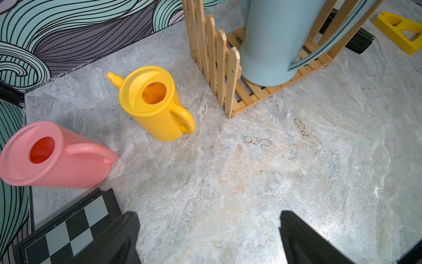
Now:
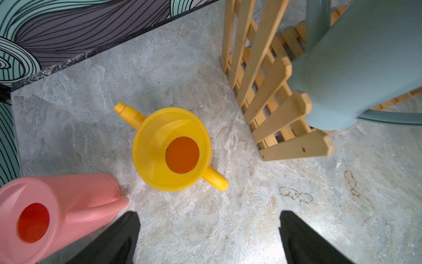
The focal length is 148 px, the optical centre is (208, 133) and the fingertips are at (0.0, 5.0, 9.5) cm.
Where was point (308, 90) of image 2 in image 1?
[250, 57]
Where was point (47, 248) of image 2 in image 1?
[50, 167]
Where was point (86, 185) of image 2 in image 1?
[83, 137]
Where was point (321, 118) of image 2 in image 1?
[263, 74]
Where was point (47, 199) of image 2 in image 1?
[54, 133]
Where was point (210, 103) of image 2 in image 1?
[185, 83]
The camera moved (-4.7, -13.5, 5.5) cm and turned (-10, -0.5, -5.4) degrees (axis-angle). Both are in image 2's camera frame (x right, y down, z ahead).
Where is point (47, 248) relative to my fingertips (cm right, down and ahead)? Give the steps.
Match in image 1: (50, 167)
Lens distortion: small
Without the rotation = (50, 167) rotated by (10, 0.5, 5.4) degrees = (54, 126)
Shift in y = 126 - 248 = -122 px
Pixels from centre = 126 - 133 = -7 px
Depth = (focal length × move down - pixels from centre × move ahead) / shift = (148 × (-13.5) - (-7) × 5.5) / (-122) = (-1998 - (-38.5)) / (-122) = -1959.5 / (-122) = 16.1 cm
Right of the camera ≈ -17.6 cm
Down from the camera ≈ 11.7 cm
From the fingertips = (right, down, depth) - fingertips = (-17.6, 11.7, 16.1) - (0.0, 5.0, 9.5) = (-17.6, 6.7, 6.6) cm
Between the fingers? no
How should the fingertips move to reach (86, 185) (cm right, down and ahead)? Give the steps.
Match in image 1: (83, 137)
Lens distortion: small
Without the rotation = (83, 137) rotated by (10, 0.5, 5.4) degrees = (84, 99)
Shift in y = 99 - 185 = -86 px
Pixels from centre = 99 - 133 = -34 px
Depth = (focal length × move down - pixels from centre × move ahead) / shift = (148 × (-13.5) - (-34) × 5.5) / (-86) = (-1998 - (-187)) / (-86) = -1811 / (-86) = 21.1 cm
Right of the camera ≈ -17.5 cm
Down from the camera ≈ 6.9 cm
From the fingertips = (right, down, depth) - fingertips = (-17.5, 6.9, 21.1) - (0.0, 5.0, 9.5) = (-17.5, 1.9, 11.6) cm
Between the fingers? no
